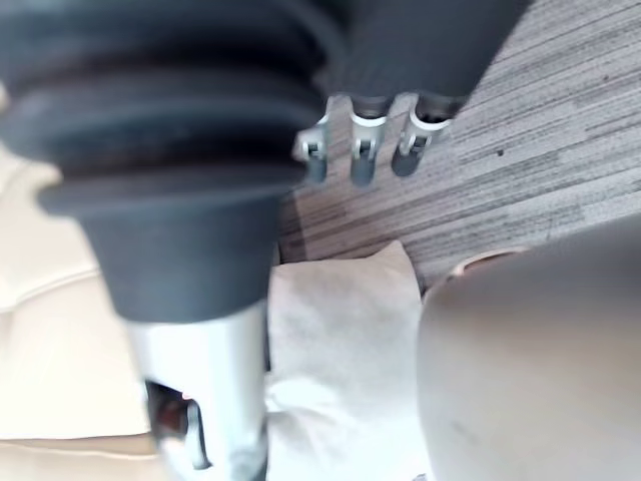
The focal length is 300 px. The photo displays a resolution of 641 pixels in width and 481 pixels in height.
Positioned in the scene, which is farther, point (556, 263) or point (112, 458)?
point (112, 458)

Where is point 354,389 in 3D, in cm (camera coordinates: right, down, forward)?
(4.9, 16.5, 36.2)

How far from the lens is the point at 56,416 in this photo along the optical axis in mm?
377

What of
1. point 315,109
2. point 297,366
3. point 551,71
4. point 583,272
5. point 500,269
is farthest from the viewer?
point 551,71

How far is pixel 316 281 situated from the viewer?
0.39 m

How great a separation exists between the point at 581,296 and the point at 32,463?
24.74 inches

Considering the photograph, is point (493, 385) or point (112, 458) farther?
point (112, 458)

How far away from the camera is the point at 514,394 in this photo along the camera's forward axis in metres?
0.13

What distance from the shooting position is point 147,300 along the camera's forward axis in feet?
0.17

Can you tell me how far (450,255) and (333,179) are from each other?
0.28 m

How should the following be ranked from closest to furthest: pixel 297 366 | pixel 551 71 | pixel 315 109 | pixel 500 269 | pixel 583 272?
1. pixel 315 109
2. pixel 583 272
3. pixel 500 269
4. pixel 297 366
5. pixel 551 71

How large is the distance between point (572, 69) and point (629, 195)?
23.1 cm

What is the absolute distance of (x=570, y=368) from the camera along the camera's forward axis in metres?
0.11

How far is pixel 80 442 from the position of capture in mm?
365

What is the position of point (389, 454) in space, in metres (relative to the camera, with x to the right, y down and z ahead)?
(0.096, 0.256, 0.380)

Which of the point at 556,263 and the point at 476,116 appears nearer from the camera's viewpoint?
the point at 556,263

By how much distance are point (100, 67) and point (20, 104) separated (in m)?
0.01

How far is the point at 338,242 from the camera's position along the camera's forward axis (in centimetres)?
63.1

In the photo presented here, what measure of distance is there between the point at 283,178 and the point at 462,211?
1.837ft

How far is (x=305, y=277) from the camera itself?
1.262 ft

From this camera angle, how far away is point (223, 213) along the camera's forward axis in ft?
0.15

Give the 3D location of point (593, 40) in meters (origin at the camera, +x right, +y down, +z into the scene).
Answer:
(0.471, -0.357, 0.486)

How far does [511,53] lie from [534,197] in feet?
0.88
